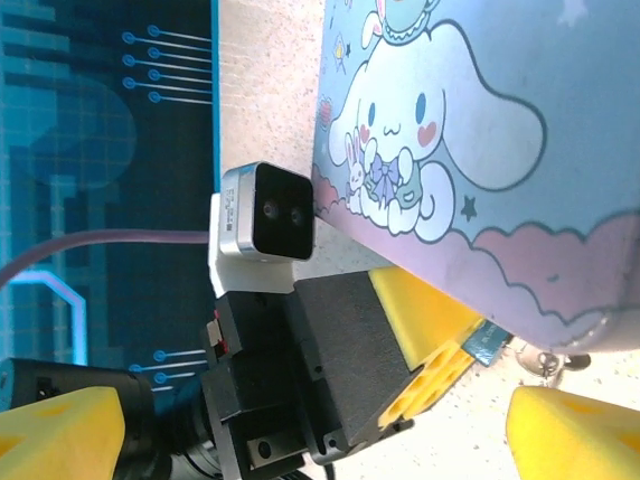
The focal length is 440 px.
measured distance the spot at [524, 466] to the small bluish padlock seen at [492, 339] (centimetres) = 5.8
the spot at [532, 368] to the spot at [44, 304] straight line (centimetres) = 67.8
which nearer the small bluish padlock seen at [492, 339] or the spot at [44, 304] = small bluish padlock seen at [492, 339]
viewer distance to the spot at [27, 414] (centimetres) = 7.6
measured depth of the spot at [77, 388] (centimetres) = 17.4
